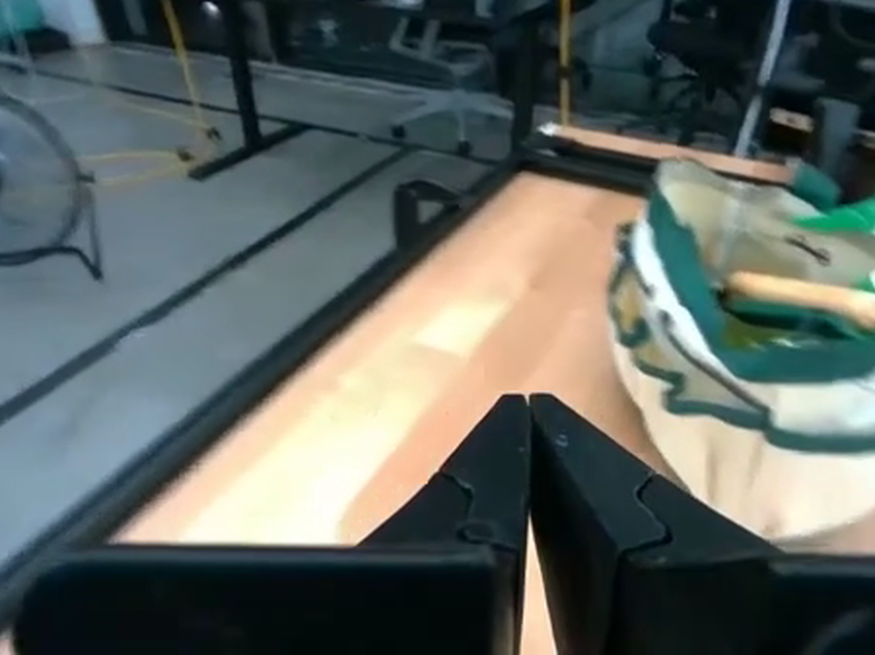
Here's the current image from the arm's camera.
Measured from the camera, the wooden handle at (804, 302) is 12 inches away.
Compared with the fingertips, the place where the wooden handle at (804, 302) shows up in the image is higher.
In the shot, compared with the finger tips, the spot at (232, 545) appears lower.
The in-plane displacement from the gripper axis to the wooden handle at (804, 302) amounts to 6 inches right and 2 inches down.
